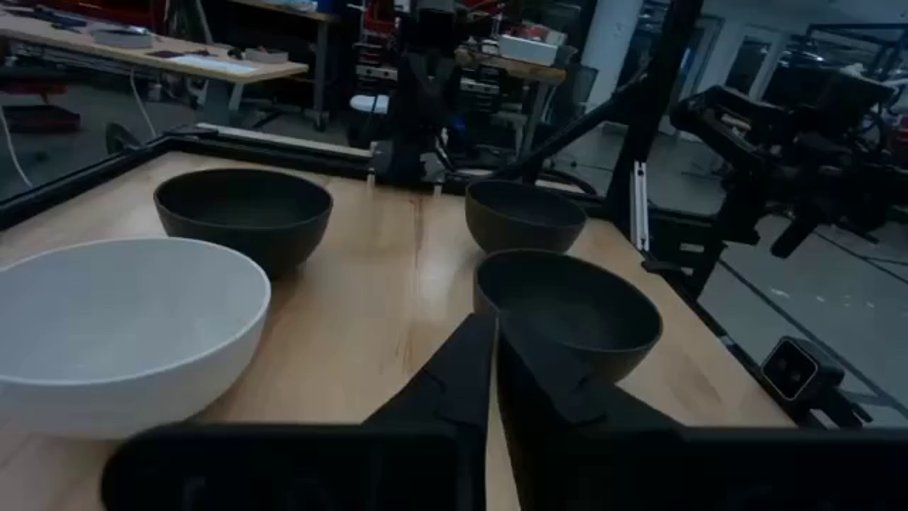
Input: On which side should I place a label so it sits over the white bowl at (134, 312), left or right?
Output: left
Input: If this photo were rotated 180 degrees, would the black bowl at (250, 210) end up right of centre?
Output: yes
